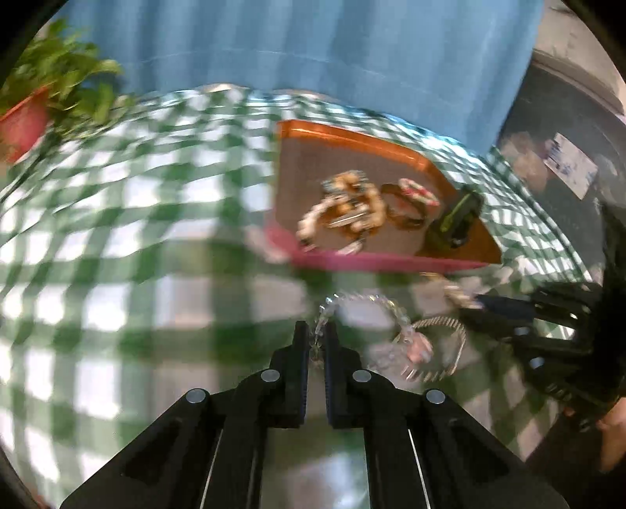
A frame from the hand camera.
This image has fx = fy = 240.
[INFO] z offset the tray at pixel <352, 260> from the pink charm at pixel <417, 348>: 0.02 m.
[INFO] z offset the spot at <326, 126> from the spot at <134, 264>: 0.19 m.
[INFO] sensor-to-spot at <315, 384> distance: 0.12 m.
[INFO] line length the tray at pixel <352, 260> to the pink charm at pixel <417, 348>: 0.07 m.
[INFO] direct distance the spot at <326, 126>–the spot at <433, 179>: 0.18 m.
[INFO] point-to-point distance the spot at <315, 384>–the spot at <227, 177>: 0.18 m.
